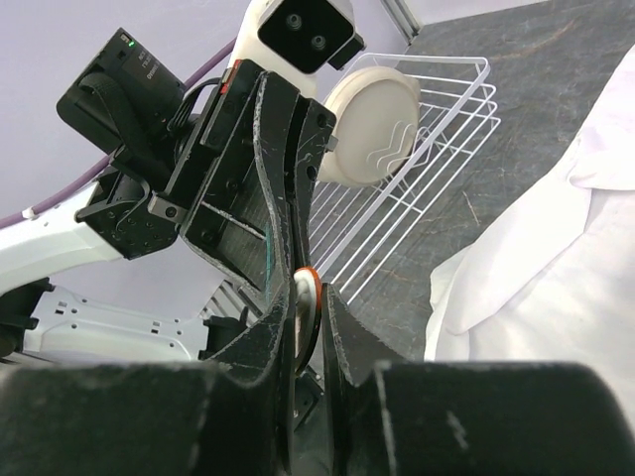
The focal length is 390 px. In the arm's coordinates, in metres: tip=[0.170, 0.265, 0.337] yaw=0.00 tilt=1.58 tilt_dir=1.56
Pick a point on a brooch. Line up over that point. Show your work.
Brooch: at (305, 297)
Spot straight below the gripper: (548, 448)
Gap right in the image ≈ -0.002 m
Gap up in the image ≈ -0.002 m
Image right, in the arm's axes = (cos(yaw), sin(yaw)) = (cos(0.00), sin(0.00)) = (1.000, 0.000)
Image up, in the arm's axes = (-sin(yaw), cos(yaw)) = (0.000, 1.000)
Move = gap right × image right + gap up × image up = -0.002 × (1.000, 0.000) + (-0.002) × (0.000, 1.000) = (-0.002, -0.002) m
Goal = tip + move = (0.170, 0.265) + (-0.002, -0.002) = (0.168, 0.263) m
Length of the move = √((-0.002)² + (-0.002)²) = 0.003 m
Already lined up (within 0.02 m)? 0.003 < 0.02, so yes
